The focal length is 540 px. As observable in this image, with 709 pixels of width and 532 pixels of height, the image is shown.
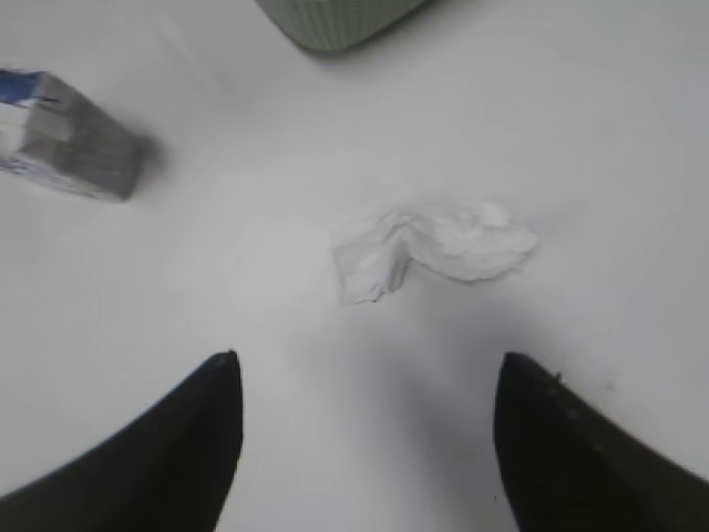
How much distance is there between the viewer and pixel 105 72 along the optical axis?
323 mm

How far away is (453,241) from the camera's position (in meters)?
0.297

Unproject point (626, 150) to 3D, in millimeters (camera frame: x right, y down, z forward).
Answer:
(154, -58, 316)

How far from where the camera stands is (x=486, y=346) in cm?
30.7

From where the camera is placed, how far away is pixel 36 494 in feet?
0.224

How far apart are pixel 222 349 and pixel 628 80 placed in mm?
281

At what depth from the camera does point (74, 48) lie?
325mm

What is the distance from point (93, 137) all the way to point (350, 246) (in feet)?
0.475

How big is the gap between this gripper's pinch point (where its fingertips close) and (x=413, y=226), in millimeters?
189

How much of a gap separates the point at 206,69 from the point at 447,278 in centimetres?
18.8

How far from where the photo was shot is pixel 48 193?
1.036ft

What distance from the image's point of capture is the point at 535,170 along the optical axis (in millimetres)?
315

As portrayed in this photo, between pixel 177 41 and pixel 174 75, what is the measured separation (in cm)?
2.1

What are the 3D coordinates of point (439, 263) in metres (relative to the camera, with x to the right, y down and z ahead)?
(0.046, 0.007, 0.308)

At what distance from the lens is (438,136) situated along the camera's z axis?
12.55 inches

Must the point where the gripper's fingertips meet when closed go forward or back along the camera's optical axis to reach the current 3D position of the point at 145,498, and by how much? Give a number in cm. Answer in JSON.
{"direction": "back", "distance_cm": 4.8}

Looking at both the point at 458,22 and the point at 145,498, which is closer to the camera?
the point at 145,498

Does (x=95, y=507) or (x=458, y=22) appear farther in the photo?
(x=458, y=22)

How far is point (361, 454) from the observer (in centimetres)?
30.3

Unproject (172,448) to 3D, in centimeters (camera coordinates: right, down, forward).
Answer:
(-2.8, 3.0, 8.2)

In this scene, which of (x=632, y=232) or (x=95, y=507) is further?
(x=632, y=232)

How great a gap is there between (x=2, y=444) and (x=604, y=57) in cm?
40.6

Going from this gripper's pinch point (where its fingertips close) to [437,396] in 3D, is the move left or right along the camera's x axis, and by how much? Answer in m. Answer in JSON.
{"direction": "right", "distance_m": 0.042}

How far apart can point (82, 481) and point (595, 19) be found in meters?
0.351

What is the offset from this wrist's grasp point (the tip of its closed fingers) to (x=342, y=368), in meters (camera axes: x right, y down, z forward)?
(-0.011, 0.034, 0.186)
